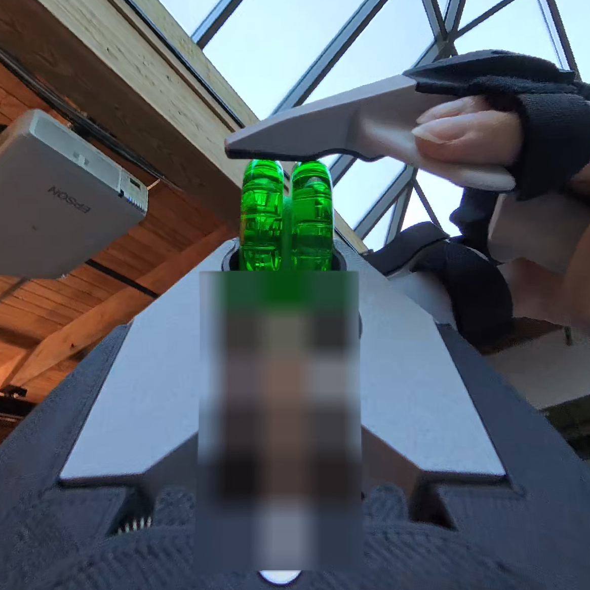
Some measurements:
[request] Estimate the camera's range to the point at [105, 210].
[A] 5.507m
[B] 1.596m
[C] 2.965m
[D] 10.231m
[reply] B
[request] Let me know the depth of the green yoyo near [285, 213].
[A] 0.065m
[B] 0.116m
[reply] B
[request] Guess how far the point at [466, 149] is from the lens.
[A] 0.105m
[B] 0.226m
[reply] A
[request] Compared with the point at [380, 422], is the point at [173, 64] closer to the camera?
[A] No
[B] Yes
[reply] A
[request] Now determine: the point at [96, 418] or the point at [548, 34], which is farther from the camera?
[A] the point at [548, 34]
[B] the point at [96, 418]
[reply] A
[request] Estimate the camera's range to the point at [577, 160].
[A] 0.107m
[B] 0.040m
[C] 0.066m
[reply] A
